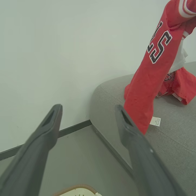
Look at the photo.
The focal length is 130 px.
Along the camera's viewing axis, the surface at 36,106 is 0.610 metres out.
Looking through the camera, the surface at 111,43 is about 0.695 metres away.
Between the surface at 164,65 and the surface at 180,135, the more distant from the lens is the surface at 180,135.
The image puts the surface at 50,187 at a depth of 0.539 metres.
